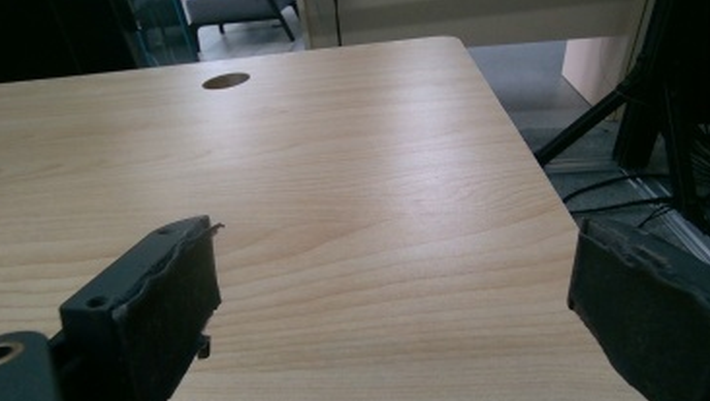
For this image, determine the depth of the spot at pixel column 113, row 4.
Roughly 139.9 centimetres from the viewpoint.

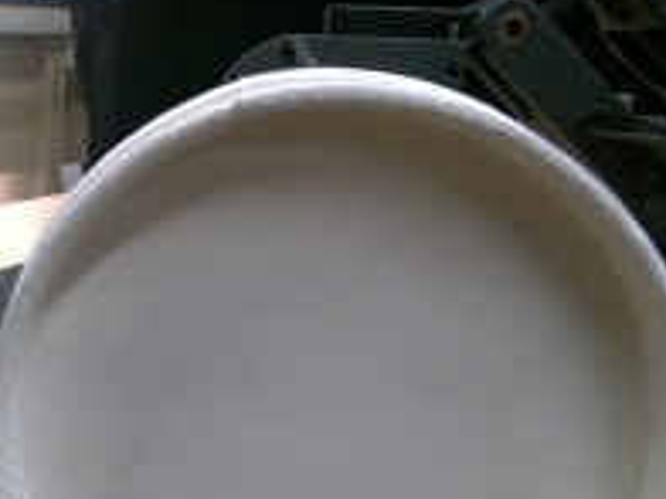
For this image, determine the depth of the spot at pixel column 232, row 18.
Roughly 140.1 centimetres from the viewpoint.

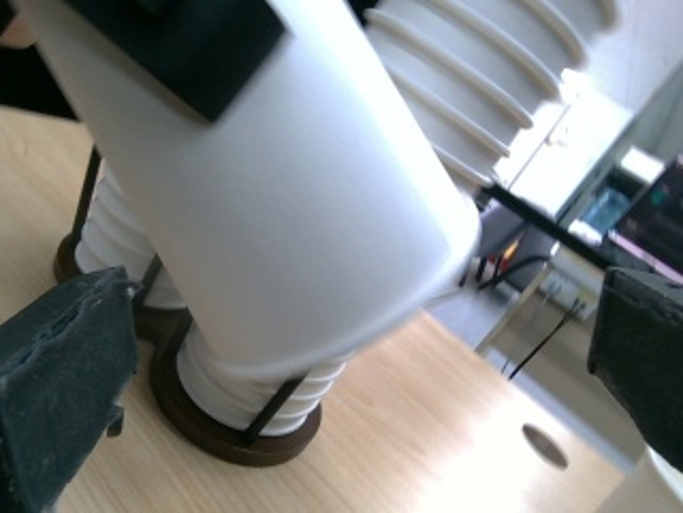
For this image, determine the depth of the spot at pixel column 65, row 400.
Roughly 6.6 centimetres from the viewpoint.

